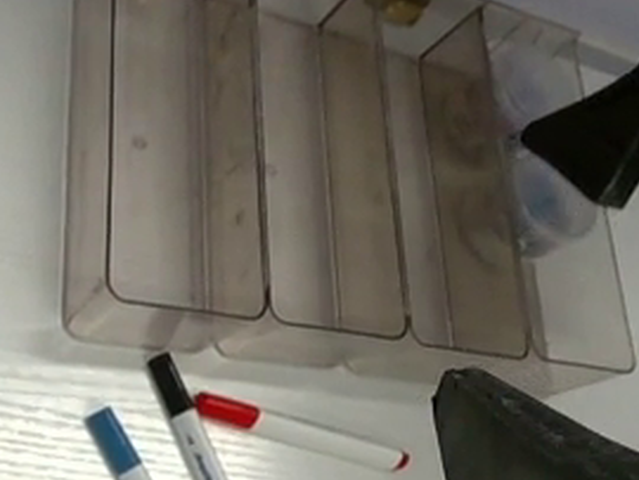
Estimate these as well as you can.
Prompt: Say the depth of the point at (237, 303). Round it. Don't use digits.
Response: seventeen inches

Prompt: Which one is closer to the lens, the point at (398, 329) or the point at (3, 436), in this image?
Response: the point at (3, 436)

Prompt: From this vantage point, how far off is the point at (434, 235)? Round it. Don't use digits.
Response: twenty-three inches

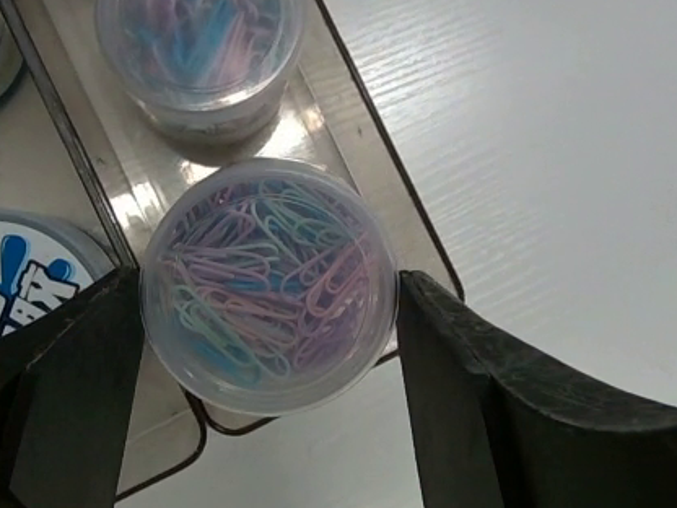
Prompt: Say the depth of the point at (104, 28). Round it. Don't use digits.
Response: seven inches

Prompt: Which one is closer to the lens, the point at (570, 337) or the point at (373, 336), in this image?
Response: the point at (373, 336)

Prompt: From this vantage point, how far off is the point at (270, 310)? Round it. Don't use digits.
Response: six inches

